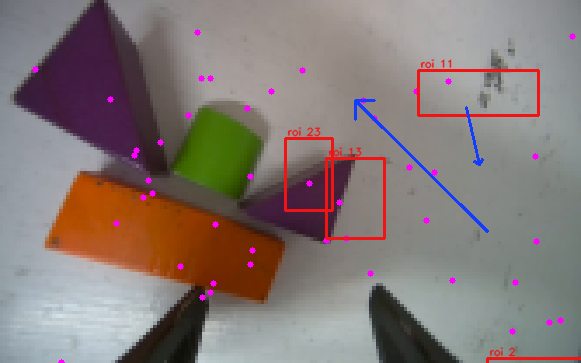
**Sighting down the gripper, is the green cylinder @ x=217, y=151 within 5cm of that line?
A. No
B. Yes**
A

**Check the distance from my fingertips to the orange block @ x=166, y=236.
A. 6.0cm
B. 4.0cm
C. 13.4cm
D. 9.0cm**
A

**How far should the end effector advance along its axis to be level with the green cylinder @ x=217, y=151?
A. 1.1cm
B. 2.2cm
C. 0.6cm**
B

